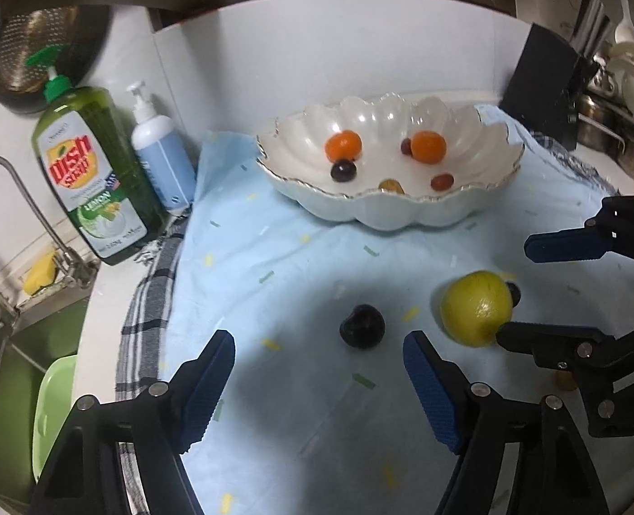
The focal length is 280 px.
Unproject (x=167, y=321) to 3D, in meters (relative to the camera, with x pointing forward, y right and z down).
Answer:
(0.208, -0.128, 0.054)

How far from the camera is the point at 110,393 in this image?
0.165m

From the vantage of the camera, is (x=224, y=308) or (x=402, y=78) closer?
(x=224, y=308)

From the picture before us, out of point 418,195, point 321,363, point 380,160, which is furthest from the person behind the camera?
point 380,160

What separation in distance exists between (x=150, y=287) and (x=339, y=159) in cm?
23.9

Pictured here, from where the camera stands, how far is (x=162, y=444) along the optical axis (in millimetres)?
49

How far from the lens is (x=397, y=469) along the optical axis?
11.4 centimetres

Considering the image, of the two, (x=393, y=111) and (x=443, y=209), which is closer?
(x=443, y=209)

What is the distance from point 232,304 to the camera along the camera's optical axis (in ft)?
0.689

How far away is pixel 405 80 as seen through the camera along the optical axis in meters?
0.373

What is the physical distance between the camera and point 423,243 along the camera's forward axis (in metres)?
0.227

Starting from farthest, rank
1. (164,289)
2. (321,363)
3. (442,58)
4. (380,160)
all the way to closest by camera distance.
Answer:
1. (442,58)
2. (380,160)
3. (164,289)
4. (321,363)

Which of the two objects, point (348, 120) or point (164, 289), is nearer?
point (164, 289)

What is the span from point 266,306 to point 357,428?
11.0 centimetres

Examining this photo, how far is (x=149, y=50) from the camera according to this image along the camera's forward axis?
230mm

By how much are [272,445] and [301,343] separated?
71mm

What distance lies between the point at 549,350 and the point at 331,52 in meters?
0.410

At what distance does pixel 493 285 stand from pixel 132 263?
361 millimetres

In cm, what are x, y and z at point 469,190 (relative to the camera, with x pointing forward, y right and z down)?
(16.2, 10.1, -4.5)

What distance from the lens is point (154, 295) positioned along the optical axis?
0.226 meters

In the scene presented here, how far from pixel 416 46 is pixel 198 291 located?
46.5cm

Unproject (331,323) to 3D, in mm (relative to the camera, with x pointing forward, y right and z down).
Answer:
(188, 10, 45)

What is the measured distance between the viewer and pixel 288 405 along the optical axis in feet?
0.496
